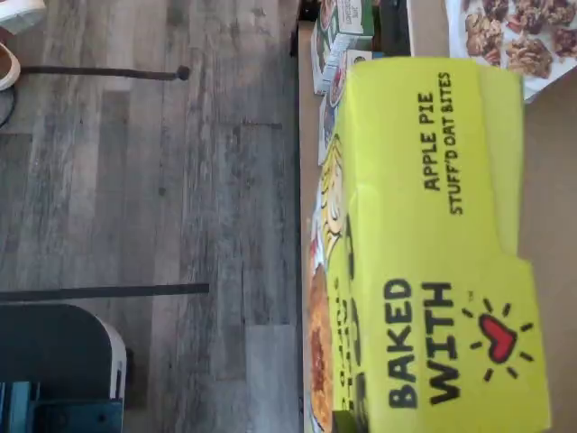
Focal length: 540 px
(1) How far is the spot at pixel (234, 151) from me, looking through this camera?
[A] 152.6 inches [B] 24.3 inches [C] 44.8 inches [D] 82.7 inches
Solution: [C]
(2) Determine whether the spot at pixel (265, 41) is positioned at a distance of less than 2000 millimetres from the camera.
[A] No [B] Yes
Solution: [B]
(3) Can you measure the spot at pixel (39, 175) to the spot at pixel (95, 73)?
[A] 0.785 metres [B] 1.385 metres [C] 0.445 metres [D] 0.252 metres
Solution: [D]
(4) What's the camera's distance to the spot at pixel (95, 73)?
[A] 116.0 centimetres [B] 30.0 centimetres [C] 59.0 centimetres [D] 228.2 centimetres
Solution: [A]
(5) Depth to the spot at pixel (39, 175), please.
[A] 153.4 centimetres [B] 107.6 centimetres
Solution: [B]
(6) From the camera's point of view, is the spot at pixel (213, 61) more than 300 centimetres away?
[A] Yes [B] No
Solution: [B]
